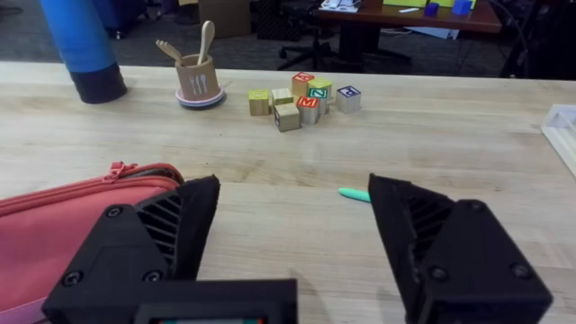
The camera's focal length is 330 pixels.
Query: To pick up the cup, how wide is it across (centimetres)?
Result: 5.6
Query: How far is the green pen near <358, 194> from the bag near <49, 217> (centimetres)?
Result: 29.7
